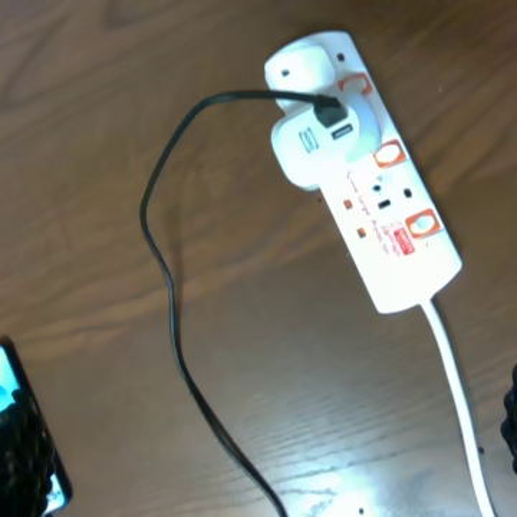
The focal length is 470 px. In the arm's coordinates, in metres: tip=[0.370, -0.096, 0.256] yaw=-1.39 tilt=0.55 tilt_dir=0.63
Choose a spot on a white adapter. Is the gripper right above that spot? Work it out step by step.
White adapter: pixel (300, 144)
Going straight down, the gripper lands at: (351, 323)
Error right in the picture: about -0.027 m
Error up in the picture: about 0.120 m
Picture right, in the arm's axes = (cos(yaw), sin(yaw)) = (cos(-1.39), sin(-1.39)) = (0.180, -0.984)
Picture up, in the arm's axes = (-sin(yaw), cos(yaw)) = (0.984, 0.180)
Move = error right * picture right + error up * picture up = -0.027 * (0.180, -0.984) + 0.120 * (0.984, 0.180) = (0.113, 0.048) m
Goal = tip + move = (0.370, -0.096) + (0.113, 0.048) = (0.483, -0.048) m
Distance to move = sqrt(0.113^2 + 0.048^2) = 0.123 m
Lined up (within 0.02 m)? 0.123 >= 0.02, so no
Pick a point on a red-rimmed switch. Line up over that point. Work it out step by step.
Red-rimmed switch: pixel (422, 224)
Going straight down, the gripper lands at: (351, 323)
Error right in the picture: about 0.049 m
Error up in the picture: about 0.070 m
Picture right, in the arm's axes = (cos(yaw), sin(yaw)) = (cos(-1.39), sin(-1.39)) = (0.180, -0.984)
Picture up, in the arm's axes = (-sin(yaw), cos(yaw)) = (0.984, 0.180)
Move = error right * picture right + error up * picture up = 0.049 * (0.180, -0.984) + 0.070 * (0.984, 0.180) = (0.078, -0.036) m
Goal = tip + move = (0.370, -0.096) + (0.078, -0.036) = (0.448, -0.132) m
Distance to move = sqrt(0.078^2 + (-0.036)^2) = 0.086 m
Lined up already (within 0.02 m)? 0.086 >= 0.02, so no
